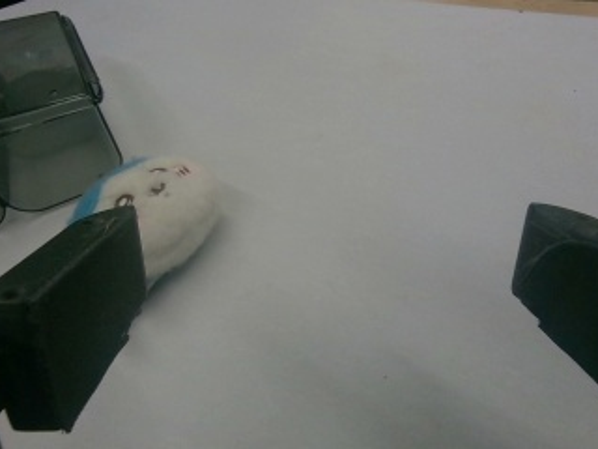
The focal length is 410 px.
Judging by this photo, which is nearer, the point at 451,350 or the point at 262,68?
the point at 451,350

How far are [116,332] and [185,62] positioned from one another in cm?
30.4

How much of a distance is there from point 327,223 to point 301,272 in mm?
29

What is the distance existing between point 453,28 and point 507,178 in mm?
189

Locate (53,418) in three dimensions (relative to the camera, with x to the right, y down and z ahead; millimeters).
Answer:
(-38, 30, 63)

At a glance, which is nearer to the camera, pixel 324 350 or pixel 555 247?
pixel 555 247

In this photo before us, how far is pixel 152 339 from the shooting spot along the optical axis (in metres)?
0.15

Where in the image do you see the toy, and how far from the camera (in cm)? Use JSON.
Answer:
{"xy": [170, 212], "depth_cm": 15.7}

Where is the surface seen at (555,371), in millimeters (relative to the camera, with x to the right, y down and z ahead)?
(79, 45, 123)

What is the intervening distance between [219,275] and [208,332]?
0.085 feet

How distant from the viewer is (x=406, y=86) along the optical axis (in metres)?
0.26

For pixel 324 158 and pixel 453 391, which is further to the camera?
pixel 324 158

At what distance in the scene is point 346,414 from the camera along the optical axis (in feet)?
0.40

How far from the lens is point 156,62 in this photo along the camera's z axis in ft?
1.12

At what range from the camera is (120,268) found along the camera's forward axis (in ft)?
0.27

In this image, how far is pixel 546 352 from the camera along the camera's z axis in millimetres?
128

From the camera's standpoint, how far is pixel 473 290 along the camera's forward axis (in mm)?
147

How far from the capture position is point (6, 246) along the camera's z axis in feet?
0.64
